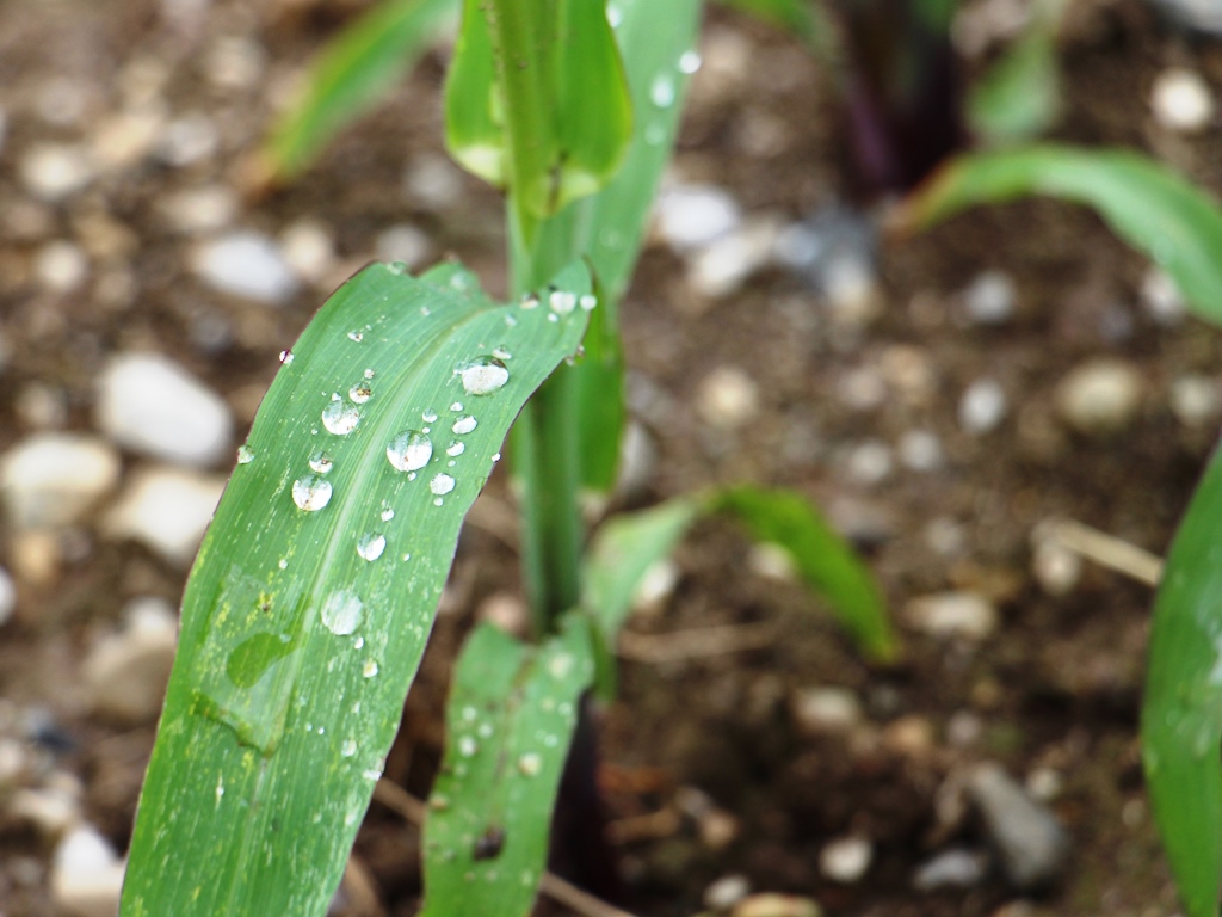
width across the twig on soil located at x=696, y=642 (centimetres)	0.6
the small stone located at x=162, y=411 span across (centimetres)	2.0
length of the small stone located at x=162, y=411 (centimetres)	3.2
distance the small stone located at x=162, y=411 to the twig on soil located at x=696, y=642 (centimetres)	12.6
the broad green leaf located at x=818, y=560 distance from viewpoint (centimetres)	34.2
